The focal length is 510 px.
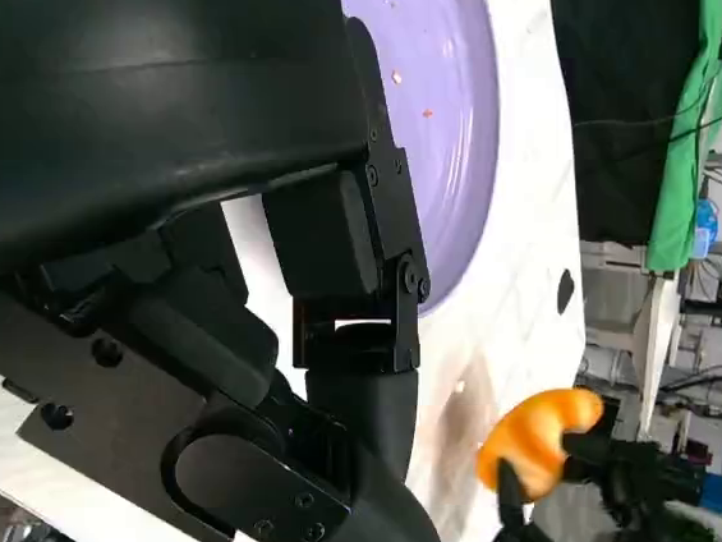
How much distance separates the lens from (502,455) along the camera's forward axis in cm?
37.2

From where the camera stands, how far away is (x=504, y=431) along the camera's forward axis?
377 mm

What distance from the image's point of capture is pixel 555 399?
374mm

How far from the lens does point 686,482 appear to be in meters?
0.332

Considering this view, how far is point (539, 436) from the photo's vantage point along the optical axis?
0.364 meters

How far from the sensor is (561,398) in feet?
1.227

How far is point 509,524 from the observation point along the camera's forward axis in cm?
36.1

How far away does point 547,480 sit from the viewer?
36.4 centimetres
